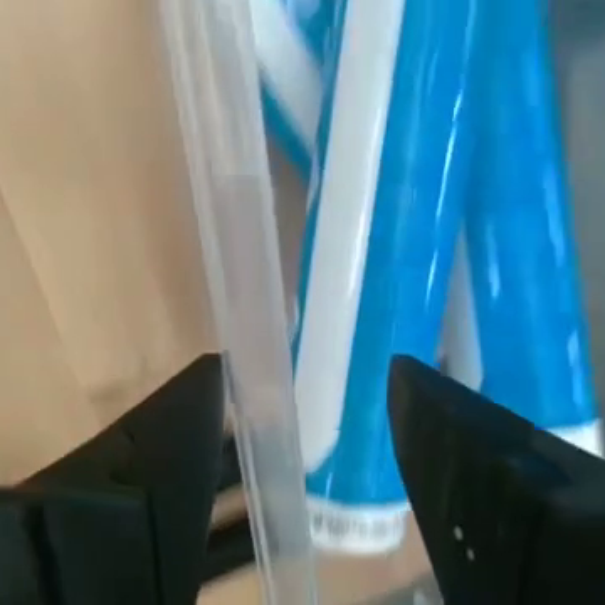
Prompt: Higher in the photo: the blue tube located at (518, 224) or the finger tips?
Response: The blue tube located at (518, 224).

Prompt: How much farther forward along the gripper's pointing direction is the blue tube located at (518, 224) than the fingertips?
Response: Roughly 7.0 cm.

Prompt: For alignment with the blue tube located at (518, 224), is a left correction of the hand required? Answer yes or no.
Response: no

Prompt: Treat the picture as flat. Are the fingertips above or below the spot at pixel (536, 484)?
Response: Above.

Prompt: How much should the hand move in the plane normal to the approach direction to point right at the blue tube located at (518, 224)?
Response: 7.2 cm right, then 2.0 cm up.

